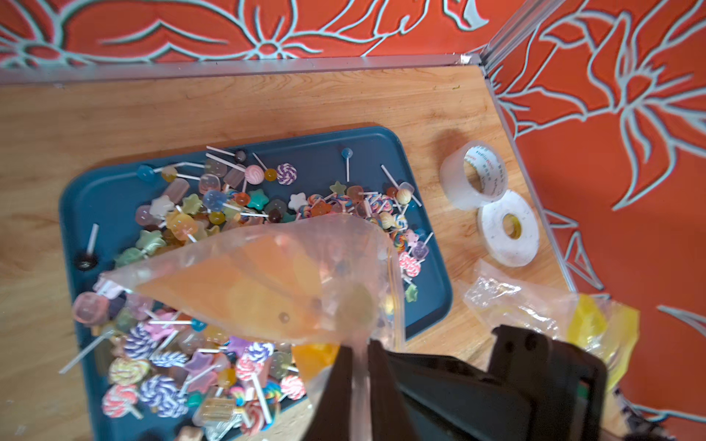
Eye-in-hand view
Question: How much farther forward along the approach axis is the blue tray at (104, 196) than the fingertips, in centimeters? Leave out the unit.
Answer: 16.7

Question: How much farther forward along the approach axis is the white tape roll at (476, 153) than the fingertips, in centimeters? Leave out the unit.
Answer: 33.6

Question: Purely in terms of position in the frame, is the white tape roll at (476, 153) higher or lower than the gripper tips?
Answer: higher

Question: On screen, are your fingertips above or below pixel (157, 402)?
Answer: above

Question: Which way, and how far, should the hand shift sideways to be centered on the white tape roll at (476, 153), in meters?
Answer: 0.193 right

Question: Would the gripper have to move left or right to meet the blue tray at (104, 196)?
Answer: left

